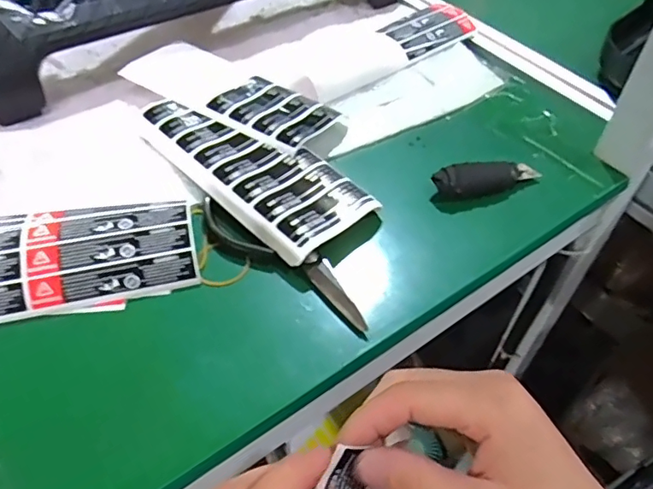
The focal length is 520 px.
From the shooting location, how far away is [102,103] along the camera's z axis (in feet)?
1.753

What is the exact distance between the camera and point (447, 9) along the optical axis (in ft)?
2.052

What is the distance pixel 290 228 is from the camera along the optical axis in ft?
1.314

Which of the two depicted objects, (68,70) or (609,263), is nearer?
(68,70)

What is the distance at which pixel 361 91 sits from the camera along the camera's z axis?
543 mm

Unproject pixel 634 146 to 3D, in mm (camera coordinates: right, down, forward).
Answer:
(282, -90, 474)

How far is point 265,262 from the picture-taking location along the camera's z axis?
1.340 ft

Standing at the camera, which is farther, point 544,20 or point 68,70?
point 544,20

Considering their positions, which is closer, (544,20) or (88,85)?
(88,85)

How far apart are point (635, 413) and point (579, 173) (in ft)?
2.265

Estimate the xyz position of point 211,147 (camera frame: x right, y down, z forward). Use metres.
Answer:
(-0.102, -0.086, 0.460)

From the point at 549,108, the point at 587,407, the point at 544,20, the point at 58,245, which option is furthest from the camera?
the point at 544,20

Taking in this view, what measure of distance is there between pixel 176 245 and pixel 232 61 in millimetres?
254

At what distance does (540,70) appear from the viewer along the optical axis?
589 millimetres

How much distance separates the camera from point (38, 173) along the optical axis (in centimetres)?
46.0

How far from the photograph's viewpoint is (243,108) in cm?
48.9

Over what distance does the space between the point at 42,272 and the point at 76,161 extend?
0.133 metres

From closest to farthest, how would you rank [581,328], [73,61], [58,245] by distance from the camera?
[58,245]
[73,61]
[581,328]

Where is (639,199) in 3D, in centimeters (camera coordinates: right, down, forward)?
(31.7, -4.5, 52.3)

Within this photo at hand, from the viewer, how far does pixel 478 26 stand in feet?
2.040

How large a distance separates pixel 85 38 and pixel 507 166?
426mm

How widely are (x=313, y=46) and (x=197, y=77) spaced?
5.03 inches

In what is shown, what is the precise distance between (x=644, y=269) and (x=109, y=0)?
41.90 inches
